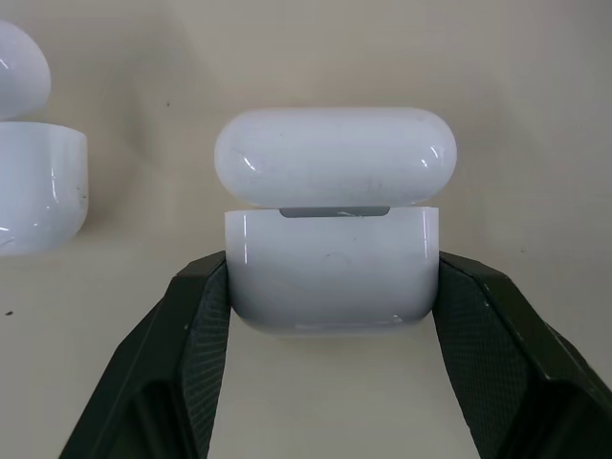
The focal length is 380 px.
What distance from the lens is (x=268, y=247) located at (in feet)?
0.27

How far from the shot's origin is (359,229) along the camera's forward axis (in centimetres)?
8.3

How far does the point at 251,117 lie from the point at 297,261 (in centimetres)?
3.2

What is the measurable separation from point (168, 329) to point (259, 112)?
4.6 centimetres

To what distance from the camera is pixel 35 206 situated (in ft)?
0.29

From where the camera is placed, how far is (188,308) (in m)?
0.07

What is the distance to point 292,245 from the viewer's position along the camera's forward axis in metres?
0.08

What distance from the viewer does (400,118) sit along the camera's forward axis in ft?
0.25

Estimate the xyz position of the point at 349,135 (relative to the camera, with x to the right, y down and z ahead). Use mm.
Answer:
(9, -19, 74)

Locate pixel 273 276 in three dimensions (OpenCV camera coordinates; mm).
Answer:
(-7, 10, 84)

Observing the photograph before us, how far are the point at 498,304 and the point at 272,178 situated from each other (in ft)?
0.16

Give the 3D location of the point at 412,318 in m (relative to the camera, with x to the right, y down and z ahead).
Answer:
(0.024, 0.020, 0.084)

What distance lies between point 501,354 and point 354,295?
3.1 centimetres

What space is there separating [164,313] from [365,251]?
0.04m

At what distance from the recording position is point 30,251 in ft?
0.30

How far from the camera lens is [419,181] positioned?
0.07 meters

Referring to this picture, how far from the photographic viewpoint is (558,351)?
61mm
